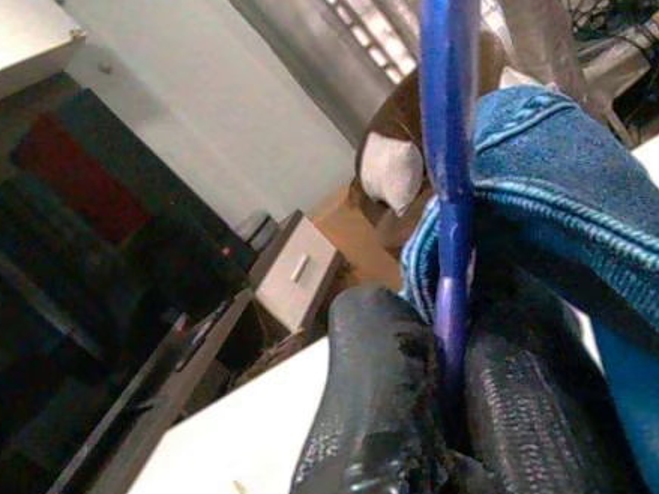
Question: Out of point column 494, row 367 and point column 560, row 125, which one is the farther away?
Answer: Point column 560, row 125.

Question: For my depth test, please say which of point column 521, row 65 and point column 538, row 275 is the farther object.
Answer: Point column 521, row 65.

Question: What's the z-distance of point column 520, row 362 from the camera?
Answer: 6.7 centimeters.

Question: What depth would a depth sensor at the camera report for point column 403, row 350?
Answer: 6.8 centimeters.

